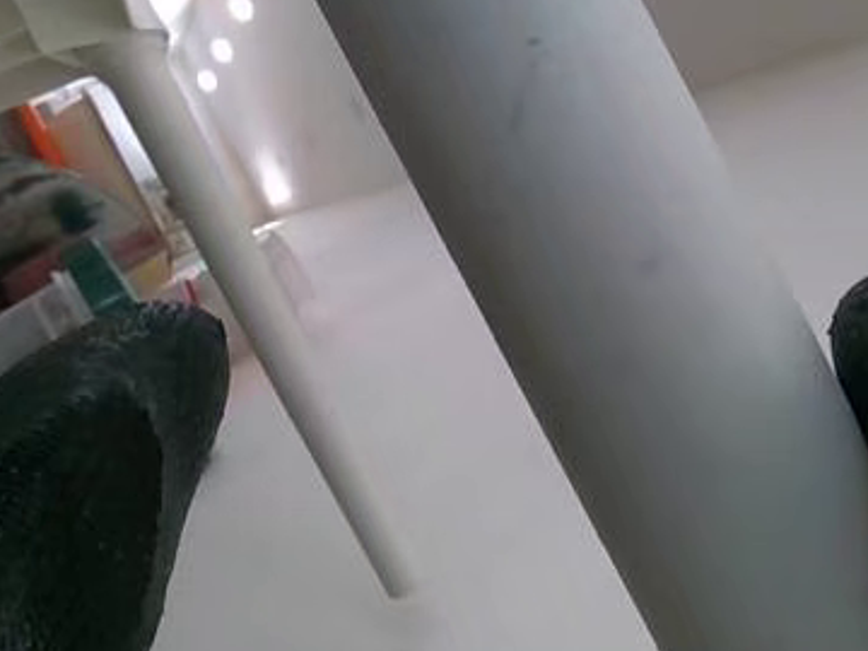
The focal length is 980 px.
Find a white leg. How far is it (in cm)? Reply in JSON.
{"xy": [481, 3], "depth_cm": 7.6}
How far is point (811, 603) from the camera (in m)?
0.08
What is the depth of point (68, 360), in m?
0.08
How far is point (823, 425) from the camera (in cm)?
8.5
